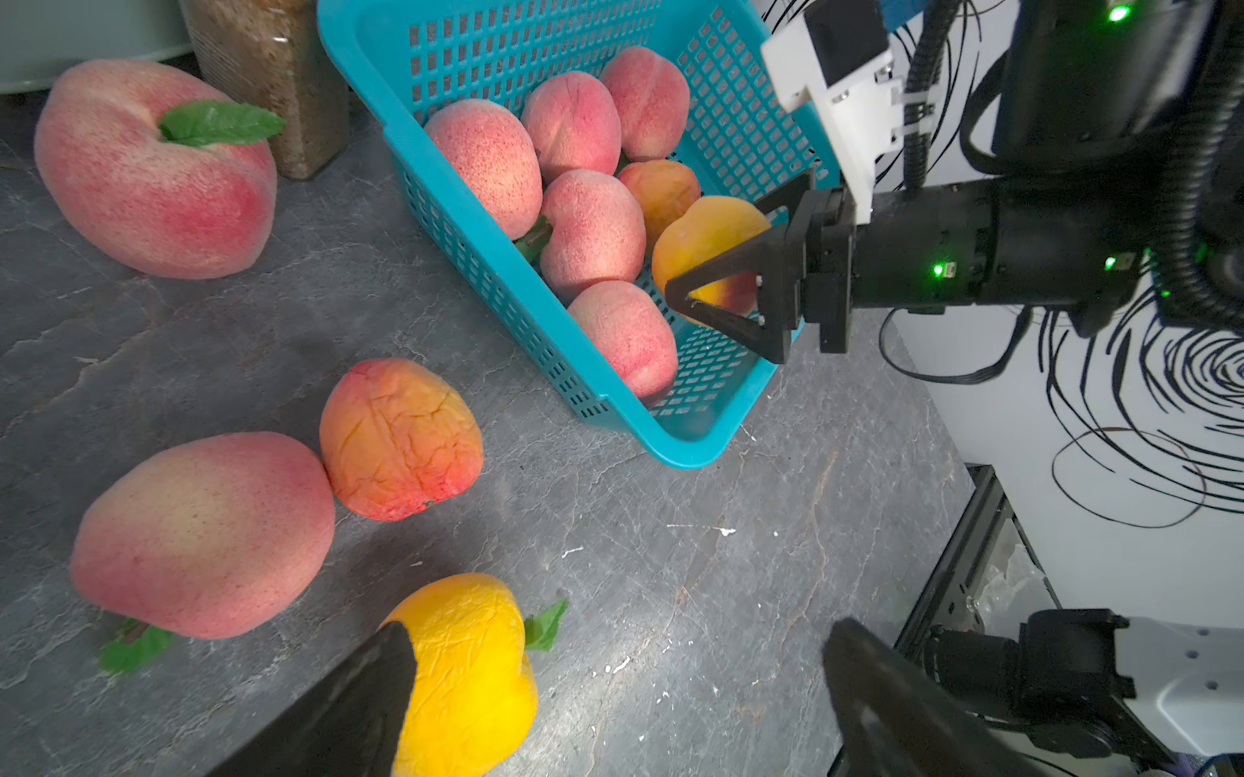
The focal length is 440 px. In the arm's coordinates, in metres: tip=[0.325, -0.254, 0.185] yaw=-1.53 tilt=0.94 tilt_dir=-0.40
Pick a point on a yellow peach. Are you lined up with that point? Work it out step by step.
Yellow peach: pixel (472, 673)
Spot straight below the gripper: (487, 601)
Gap right in the image ~ -0.003 m
Gap up in the image ~ -0.024 m
Image right, in the arm's axes = (cos(yaw), sin(yaw)) = (cos(-1.53), sin(-1.53)) = (0.041, -0.999)
Image up, in the arm's axes = (-sin(yaw), cos(yaw)) = (0.999, 0.041)
Move = gap right * image right + gap up * image up = -0.003 * (0.041, -0.999) + (-0.024) * (0.999, 0.041) = (-0.024, 0.002) m
Target = tip + move = (0.325, -0.254) + (-0.024, 0.002) = (0.301, -0.252) m
Length of the move = sqrt((-0.024)**2 + 0.002**2) = 0.024 m
Lined up (within 0.02 m)? 0.024 >= 0.02, so no
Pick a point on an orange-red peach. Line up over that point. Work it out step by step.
Orange-red peach: pixel (400, 440)
Spot straight below the gripper: (487, 601)
Gap right in the image ~ -0.042 m
Gap up in the image ~ 0.062 m
Image right, in the arm's axes = (cos(yaw), sin(yaw)) = (cos(-1.53), sin(-1.53)) = (0.041, -0.999)
Image up, in the arm's axes = (-sin(yaw), cos(yaw)) = (0.999, 0.041)
Move = gap right * image right + gap up * image up = -0.042 * (0.041, -0.999) + 0.062 * (0.999, 0.041) = (0.060, 0.045) m
Target = tip + move = (0.325, -0.254) + (0.060, 0.045) = (0.385, -0.209) m
Length of the move = sqrt(0.060**2 + 0.045**2) = 0.075 m
Lined up before the move (within 0.02 m)? 0.075 >= 0.02, so no
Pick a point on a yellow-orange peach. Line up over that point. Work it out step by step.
Yellow-orange peach: pixel (707, 228)
Spot straight below the gripper: (487, 601)
Gap right in the image ~ 0.098 m
Gap up in the image ~ 0.187 m
Image right, in the arm's axes = (cos(yaw), sin(yaw)) = (cos(-1.53), sin(-1.53)) = (0.041, -0.999)
Image up, in the arm's axes = (-sin(yaw), cos(yaw)) = (0.999, 0.041)
Move = gap right * image right + gap up * image up = 0.098 * (0.041, -0.999) + 0.187 * (0.999, 0.041) = (0.191, -0.090) m
Target = tip + move = (0.325, -0.254) + (0.191, -0.090) = (0.516, -0.344) m
Length of the move = sqrt(0.191**2 + (-0.090)**2) = 0.211 m
Lined up before the move (within 0.02 m)? 0.211 >= 0.02, so no
